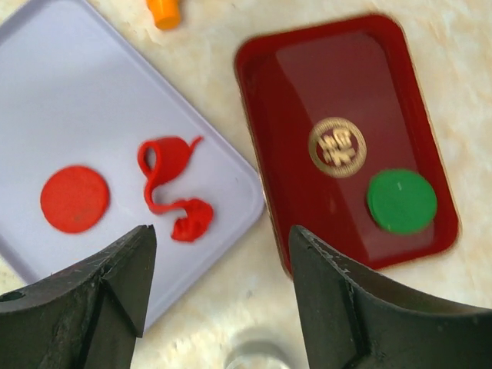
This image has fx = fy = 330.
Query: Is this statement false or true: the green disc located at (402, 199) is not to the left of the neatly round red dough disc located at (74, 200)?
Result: true
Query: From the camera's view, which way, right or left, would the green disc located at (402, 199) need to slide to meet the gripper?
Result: left
